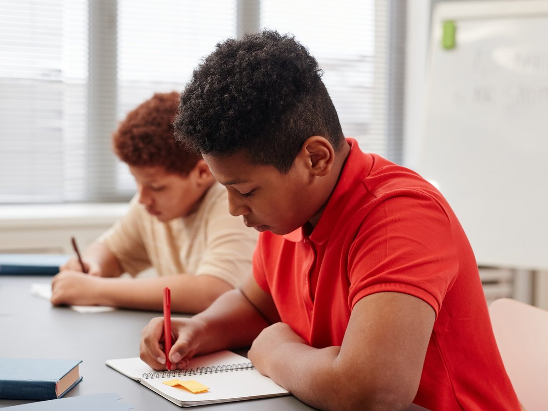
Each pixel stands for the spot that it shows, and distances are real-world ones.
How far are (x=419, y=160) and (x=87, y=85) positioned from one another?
142 centimetres

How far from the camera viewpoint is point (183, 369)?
1095 mm

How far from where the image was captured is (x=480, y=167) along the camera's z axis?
117 inches

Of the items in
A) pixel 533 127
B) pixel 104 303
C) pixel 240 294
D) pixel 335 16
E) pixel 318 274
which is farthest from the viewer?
pixel 335 16

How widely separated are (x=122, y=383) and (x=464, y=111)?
7.51 feet

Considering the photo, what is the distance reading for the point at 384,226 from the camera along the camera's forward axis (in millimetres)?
960

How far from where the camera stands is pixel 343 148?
1.08 metres

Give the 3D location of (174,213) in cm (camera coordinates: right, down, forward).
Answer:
(-24, 2, 177)

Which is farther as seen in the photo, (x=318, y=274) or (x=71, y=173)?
(x=71, y=173)

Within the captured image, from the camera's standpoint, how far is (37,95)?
9.64ft

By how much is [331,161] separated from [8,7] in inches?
89.8

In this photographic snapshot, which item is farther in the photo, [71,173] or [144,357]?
[71,173]

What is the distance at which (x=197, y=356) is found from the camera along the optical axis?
1.18m

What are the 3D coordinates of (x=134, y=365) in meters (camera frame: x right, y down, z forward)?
(-0.22, 0.25, 1.12)

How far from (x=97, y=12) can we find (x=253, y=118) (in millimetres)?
2293

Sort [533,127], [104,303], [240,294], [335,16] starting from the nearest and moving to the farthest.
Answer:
[240,294]
[104,303]
[533,127]
[335,16]

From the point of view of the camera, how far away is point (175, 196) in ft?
5.69

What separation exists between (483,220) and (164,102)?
5.43 feet

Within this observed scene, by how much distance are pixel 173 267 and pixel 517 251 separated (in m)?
1.55

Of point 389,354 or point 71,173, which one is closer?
point 389,354

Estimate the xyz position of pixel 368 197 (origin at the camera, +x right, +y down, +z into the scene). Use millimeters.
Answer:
(132, -11, 1032)

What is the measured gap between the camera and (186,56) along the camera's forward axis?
126 inches

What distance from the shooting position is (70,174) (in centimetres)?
303
